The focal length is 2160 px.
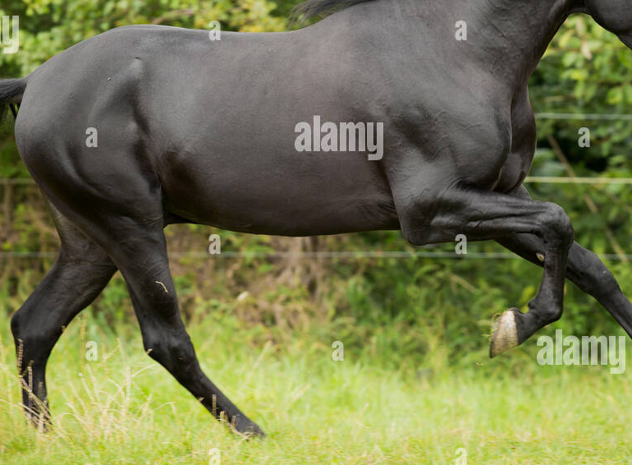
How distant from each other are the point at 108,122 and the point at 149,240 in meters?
0.57

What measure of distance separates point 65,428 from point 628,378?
4.89 metres

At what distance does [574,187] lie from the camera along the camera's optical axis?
16.9 metres

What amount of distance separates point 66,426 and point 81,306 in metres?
0.58

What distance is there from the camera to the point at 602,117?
1529 centimetres

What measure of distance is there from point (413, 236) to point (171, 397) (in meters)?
3.62

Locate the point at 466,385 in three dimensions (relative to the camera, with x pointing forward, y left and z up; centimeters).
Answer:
(1408, -98, -100)

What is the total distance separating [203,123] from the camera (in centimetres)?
878

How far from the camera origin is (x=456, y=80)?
8.47 metres

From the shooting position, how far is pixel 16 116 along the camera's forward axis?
31.8 feet

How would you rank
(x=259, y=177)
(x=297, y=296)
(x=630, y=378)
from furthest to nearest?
(x=297, y=296) > (x=630, y=378) > (x=259, y=177)

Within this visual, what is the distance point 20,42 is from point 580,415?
533 cm

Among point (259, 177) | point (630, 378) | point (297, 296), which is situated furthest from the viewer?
point (297, 296)

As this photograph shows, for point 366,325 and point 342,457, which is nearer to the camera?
point 342,457

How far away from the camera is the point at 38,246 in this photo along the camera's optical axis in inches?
708

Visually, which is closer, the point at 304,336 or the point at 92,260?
the point at 92,260

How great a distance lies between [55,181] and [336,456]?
5.59 ft

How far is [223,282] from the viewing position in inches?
654

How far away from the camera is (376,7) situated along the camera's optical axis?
887cm

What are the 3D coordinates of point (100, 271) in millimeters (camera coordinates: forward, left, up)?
(10184, 1016, -184)

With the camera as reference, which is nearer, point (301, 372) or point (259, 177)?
point (259, 177)

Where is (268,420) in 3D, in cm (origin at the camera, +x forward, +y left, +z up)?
(1120, 24, -97)

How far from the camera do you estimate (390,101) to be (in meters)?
8.46
